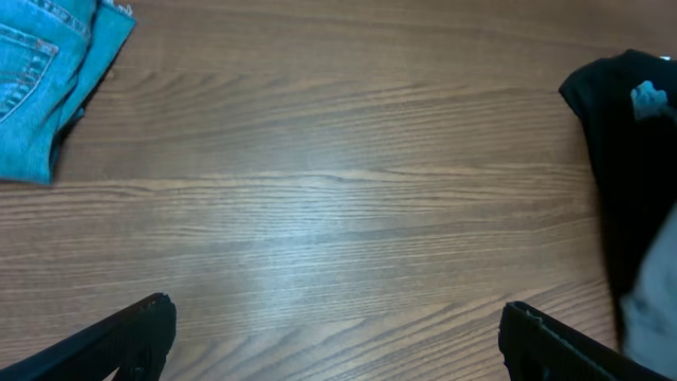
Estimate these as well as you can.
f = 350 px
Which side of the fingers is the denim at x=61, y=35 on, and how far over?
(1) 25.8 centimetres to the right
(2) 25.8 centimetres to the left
2
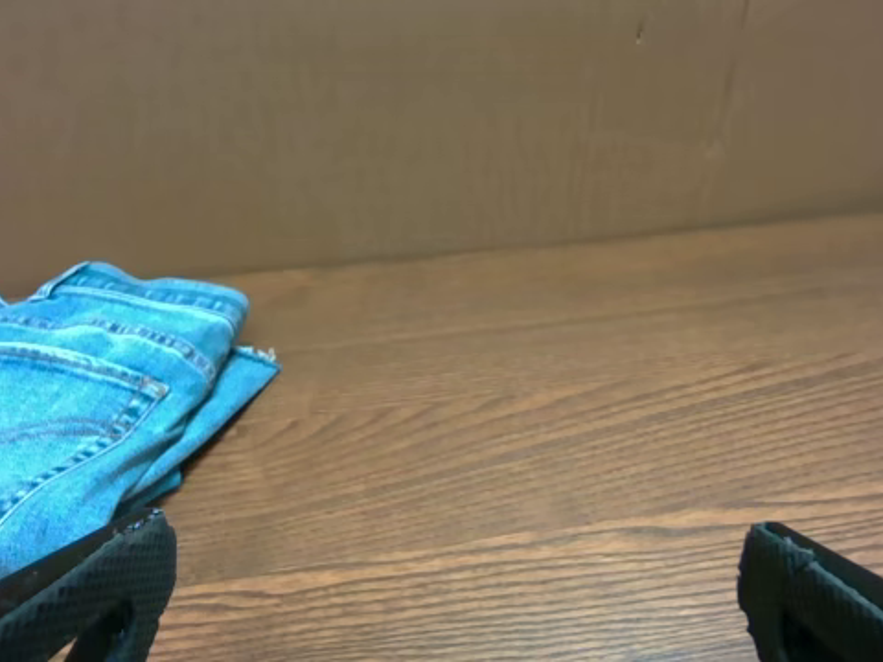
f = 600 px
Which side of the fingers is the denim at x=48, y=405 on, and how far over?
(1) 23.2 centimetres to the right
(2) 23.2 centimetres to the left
2
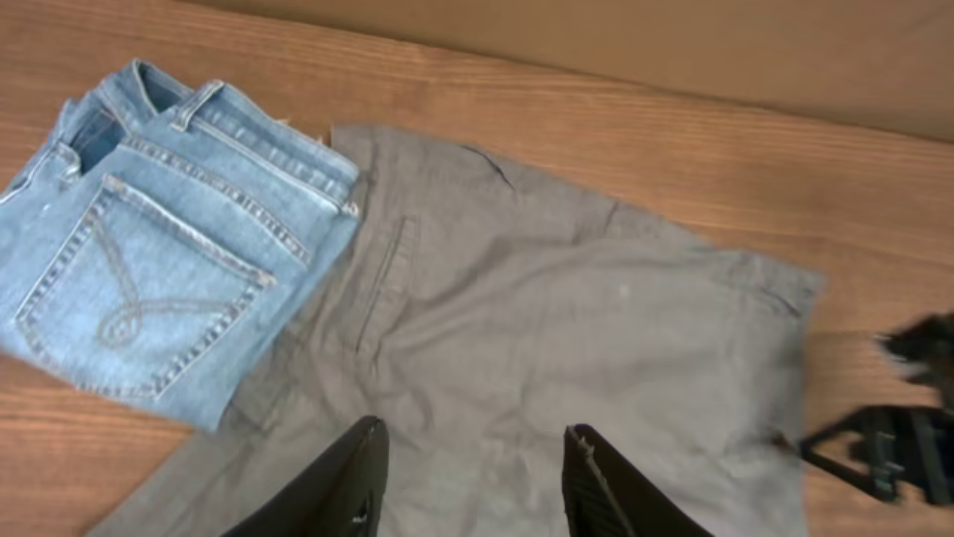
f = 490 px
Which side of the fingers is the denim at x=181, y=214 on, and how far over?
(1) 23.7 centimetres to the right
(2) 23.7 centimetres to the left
2
